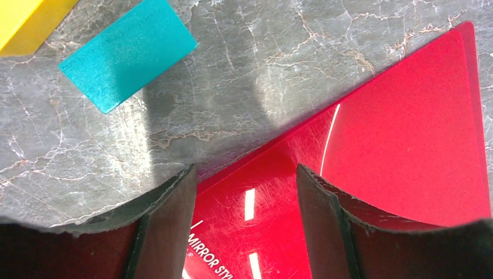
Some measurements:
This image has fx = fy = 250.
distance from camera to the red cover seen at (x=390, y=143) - 178 millimeters.
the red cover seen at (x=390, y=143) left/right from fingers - 102 millimeters to the right.
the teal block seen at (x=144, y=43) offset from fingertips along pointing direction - 13 millimeters.
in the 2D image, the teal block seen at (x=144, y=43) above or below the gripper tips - Above.
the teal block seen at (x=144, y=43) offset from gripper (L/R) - 40 millimeters to the left.
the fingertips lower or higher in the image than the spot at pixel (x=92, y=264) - Higher.
